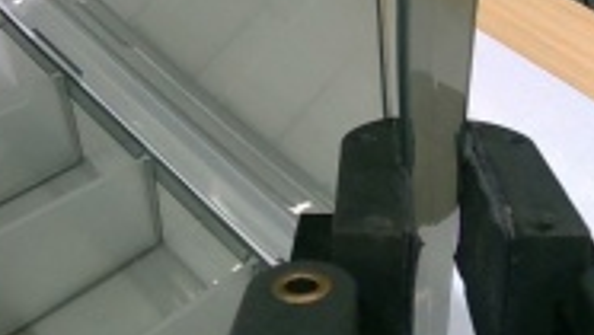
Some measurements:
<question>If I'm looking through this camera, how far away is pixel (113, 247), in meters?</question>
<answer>About 0.219 m from the camera.</answer>
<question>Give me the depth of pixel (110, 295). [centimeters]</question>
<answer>About 22.2 cm.</answer>
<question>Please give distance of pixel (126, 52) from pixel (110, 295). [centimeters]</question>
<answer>About 7.8 cm, straight-line.</answer>
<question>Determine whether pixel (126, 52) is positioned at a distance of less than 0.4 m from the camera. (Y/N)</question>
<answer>Y</answer>
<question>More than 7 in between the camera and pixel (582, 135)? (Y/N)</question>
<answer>Y</answer>
